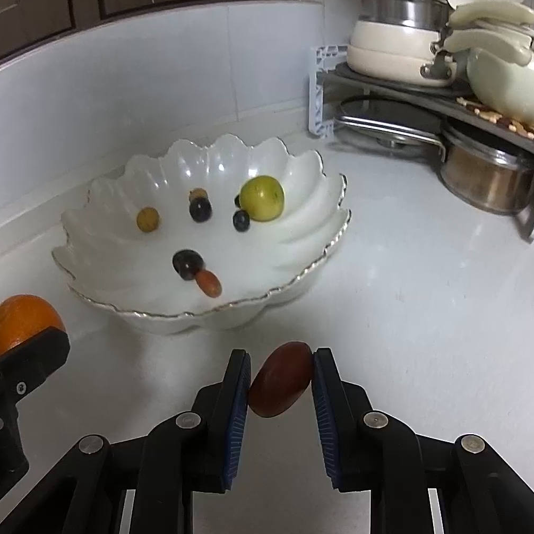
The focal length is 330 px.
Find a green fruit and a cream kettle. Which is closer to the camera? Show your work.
Green fruit: at (262, 196), depth ≈ 33.0 cm
Cream kettle: at (518, 74), depth ≈ 24.9 cm
Compare the depths: 24.9 < 33.0
Answer: cream kettle
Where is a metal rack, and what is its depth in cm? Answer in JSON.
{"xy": [324, 71], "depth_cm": 44.5}
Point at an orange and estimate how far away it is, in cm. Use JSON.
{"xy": [20, 318], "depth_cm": 10.9}
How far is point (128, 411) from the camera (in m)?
0.212
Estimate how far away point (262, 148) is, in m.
0.378
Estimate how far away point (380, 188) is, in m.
0.420
